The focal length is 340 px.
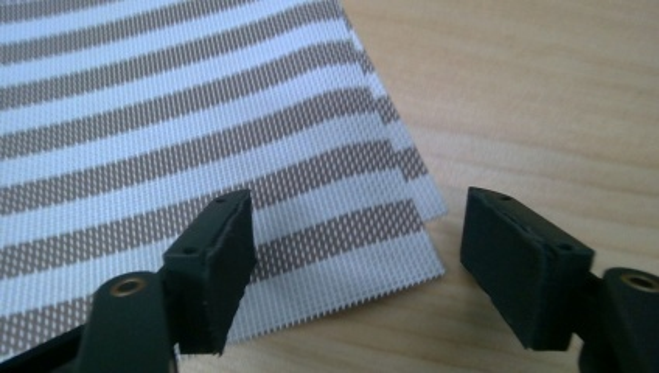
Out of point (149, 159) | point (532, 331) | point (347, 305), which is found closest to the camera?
point (532, 331)

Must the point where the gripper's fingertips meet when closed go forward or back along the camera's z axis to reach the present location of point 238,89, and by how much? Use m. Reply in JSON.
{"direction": "forward", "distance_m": 0.023}

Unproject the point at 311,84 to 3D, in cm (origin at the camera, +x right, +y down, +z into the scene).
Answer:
(-0.7, -4.0, 13.3)

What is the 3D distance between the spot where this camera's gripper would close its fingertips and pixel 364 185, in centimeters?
1.0

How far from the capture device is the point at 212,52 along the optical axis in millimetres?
142

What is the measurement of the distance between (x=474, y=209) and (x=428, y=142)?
0.046m

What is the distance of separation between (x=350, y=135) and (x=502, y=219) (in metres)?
0.066

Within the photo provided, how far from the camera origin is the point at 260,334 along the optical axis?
106 mm

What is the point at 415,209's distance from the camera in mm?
116

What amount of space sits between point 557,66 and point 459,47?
0.125 ft

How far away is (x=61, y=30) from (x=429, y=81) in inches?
6.39

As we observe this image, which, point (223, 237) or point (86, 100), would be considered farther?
point (86, 100)

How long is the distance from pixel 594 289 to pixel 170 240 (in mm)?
113

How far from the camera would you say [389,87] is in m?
0.133

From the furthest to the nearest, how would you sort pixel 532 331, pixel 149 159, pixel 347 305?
pixel 149 159
pixel 347 305
pixel 532 331

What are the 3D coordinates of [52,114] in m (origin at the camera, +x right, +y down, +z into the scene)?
(-0.112, -0.029, 0.136)

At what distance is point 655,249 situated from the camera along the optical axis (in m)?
0.109

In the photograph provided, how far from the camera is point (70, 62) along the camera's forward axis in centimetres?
14.4

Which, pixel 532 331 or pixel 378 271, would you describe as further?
pixel 378 271

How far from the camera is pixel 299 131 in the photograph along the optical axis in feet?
0.418

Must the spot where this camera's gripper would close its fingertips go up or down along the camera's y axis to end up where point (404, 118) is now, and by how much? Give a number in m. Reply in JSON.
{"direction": "up", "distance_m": 0.032}

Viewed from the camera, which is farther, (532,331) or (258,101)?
(258,101)

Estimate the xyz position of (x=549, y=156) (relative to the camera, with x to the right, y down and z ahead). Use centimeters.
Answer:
(7.9, -1.1, 12.0)

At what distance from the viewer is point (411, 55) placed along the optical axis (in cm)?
13.7

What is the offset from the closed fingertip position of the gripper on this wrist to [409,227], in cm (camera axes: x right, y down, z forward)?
(1.8, 0.7, 0.1)

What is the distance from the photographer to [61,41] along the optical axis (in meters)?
0.148

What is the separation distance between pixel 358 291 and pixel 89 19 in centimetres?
16.6
